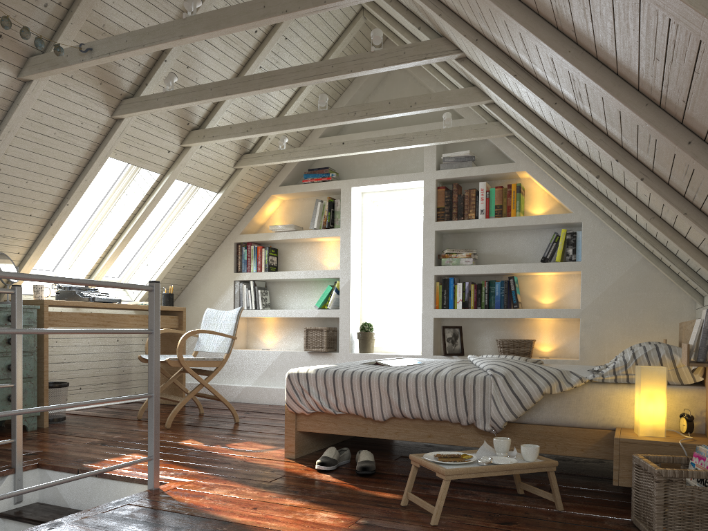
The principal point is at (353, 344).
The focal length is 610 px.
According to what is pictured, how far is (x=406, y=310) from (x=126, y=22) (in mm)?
2845

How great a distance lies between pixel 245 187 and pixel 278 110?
0.72 m

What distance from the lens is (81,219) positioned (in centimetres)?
442

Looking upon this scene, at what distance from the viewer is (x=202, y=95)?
10.8ft

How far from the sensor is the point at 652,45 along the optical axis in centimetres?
111

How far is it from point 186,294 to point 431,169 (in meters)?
2.49

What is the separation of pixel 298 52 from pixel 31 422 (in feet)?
9.78

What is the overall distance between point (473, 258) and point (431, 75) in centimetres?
131

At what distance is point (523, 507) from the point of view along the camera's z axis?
7.30 ft

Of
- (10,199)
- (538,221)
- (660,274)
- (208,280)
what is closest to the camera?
(10,199)

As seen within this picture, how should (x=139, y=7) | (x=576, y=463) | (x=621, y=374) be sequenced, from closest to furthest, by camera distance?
1. (x=621, y=374)
2. (x=576, y=463)
3. (x=139, y=7)

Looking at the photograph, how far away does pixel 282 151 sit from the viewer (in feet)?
14.7

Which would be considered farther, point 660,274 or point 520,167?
point 520,167

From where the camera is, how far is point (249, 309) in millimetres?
5285

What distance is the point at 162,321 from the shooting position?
480 centimetres

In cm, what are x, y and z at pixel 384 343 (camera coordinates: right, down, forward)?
(25, 0, 506)

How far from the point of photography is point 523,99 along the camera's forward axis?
2.54 m

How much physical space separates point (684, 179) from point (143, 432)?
10.3 feet

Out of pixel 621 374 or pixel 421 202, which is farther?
pixel 421 202

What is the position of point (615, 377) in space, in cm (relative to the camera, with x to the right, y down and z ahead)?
(104, 13, 242)

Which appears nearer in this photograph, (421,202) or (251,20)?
(251,20)

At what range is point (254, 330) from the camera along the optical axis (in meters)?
5.49

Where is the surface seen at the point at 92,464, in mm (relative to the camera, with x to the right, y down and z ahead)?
(-1216, 558, 2833)
